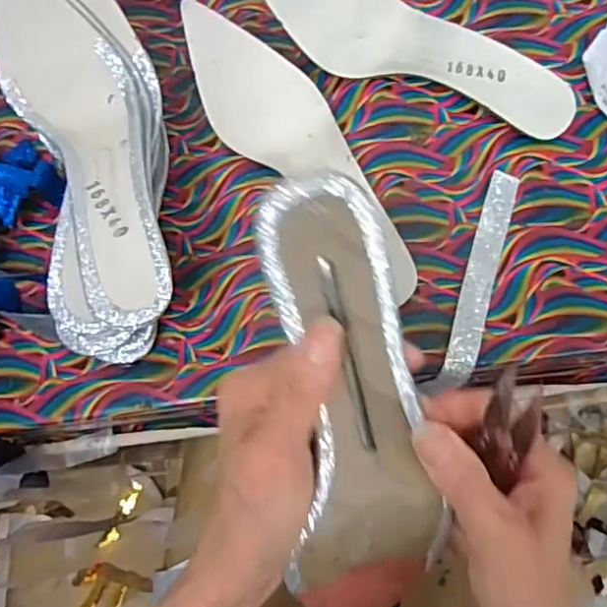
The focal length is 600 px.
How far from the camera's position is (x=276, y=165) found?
0.442 m

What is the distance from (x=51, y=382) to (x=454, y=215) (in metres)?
0.311

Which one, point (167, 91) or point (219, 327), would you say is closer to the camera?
point (219, 327)

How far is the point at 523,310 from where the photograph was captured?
0.403m

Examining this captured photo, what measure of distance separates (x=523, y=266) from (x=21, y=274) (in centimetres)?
36.3

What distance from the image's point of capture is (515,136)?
1.425 ft

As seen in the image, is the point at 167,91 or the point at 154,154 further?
the point at 167,91

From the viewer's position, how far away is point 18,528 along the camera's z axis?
0.699m

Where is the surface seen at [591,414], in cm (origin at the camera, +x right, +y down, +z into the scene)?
(49.5, 19.0, 99.3)

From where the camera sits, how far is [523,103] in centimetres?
43.4

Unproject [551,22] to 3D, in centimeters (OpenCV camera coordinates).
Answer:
(19.6, -22.0, 46.0)

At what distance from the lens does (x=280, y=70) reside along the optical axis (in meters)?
0.448

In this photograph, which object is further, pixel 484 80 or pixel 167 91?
pixel 167 91

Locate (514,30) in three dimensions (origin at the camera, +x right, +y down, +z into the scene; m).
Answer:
(0.167, -0.214, 0.463)

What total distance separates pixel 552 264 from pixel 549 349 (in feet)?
0.198

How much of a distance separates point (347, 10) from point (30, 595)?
1122 mm

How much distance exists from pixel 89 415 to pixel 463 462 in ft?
0.905

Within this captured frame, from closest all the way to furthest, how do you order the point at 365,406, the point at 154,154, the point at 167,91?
the point at 365,406 < the point at 154,154 < the point at 167,91

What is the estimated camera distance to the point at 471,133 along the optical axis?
44.4 centimetres

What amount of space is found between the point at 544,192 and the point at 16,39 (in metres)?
0.375

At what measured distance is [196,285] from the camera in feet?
1.462

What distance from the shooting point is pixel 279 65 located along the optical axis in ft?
1.471

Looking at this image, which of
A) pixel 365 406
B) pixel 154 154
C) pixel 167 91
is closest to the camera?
pixel 365 406
